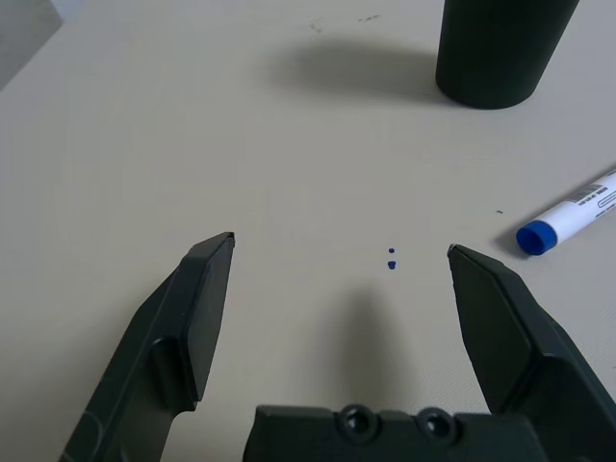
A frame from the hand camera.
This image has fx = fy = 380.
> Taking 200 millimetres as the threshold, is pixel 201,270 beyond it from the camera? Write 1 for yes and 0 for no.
0
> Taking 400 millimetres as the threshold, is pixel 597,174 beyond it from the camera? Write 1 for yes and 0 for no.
0
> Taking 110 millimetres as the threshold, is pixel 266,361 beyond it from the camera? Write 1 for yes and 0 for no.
1
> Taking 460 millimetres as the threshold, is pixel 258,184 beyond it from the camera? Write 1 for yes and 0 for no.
0
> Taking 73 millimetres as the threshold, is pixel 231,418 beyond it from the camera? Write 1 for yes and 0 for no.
1
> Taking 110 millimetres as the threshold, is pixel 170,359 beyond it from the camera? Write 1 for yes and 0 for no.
0
